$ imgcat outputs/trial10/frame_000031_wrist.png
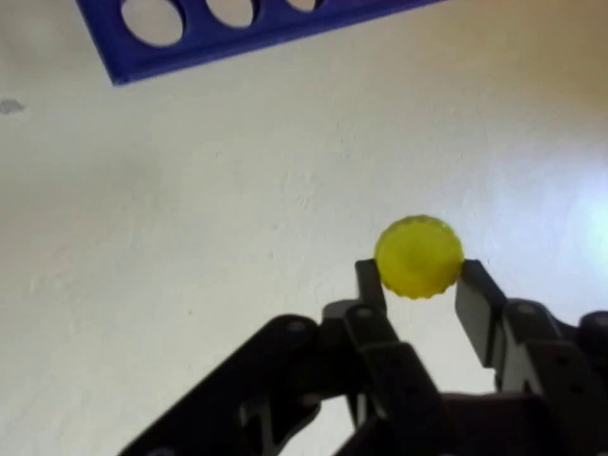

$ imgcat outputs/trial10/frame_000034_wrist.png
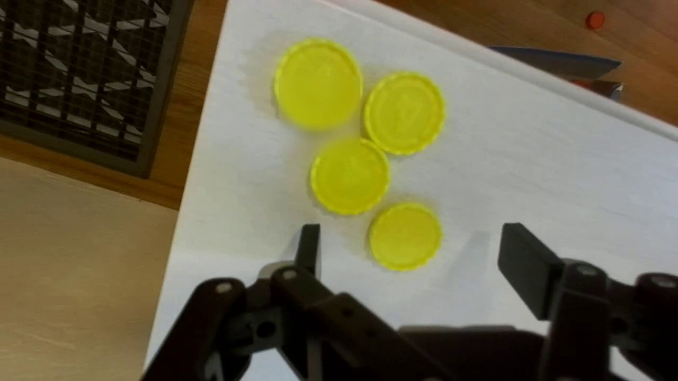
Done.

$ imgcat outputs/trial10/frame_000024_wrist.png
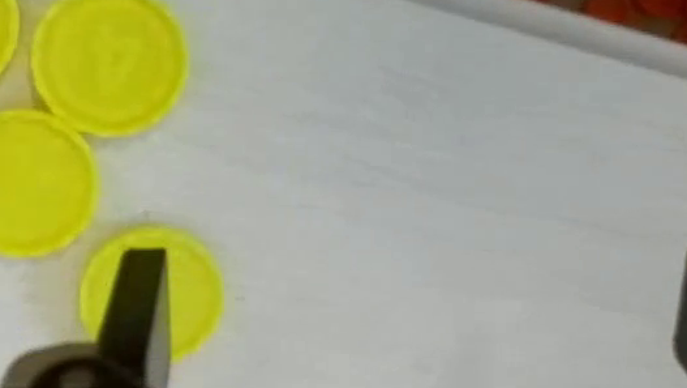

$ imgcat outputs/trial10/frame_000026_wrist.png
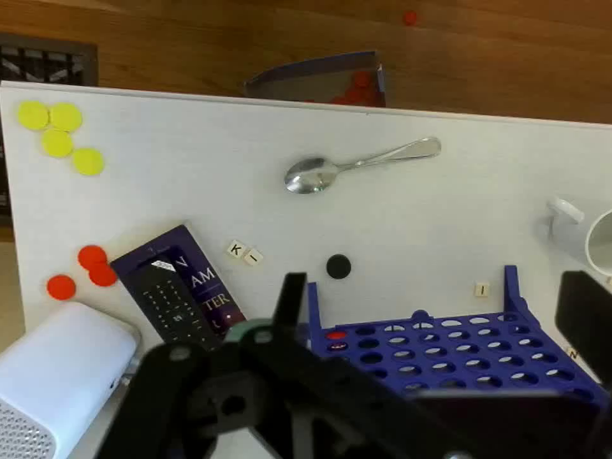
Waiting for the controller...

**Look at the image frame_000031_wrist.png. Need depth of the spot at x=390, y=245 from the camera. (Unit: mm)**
163

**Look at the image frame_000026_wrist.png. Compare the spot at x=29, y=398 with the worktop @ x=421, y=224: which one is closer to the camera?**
spot at x=29, y=398

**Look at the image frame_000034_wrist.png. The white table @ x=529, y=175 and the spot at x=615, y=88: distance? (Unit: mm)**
516

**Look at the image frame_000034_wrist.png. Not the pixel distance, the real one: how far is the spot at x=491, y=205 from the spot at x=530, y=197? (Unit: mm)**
18

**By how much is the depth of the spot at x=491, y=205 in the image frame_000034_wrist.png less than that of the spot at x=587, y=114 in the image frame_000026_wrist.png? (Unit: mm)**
980

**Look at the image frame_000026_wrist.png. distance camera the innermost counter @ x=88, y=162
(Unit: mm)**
572

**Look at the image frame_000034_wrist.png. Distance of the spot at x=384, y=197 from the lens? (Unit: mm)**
162

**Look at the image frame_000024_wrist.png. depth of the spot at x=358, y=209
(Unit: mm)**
216

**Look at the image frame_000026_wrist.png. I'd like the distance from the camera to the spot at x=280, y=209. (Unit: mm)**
587

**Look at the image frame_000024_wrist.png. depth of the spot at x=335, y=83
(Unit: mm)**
206

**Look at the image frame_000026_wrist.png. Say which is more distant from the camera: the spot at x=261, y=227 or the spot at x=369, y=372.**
spot at x=261, y=227

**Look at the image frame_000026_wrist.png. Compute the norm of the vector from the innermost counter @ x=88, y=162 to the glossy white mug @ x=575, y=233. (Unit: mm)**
577

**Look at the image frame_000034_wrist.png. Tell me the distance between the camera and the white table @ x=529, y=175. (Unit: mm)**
168

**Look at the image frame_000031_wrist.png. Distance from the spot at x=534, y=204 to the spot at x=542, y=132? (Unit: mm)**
104

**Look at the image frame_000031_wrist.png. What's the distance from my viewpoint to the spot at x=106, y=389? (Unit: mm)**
334

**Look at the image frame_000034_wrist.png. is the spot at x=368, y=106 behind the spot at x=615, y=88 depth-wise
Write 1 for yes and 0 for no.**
0

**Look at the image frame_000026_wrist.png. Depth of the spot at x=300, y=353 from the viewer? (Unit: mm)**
109

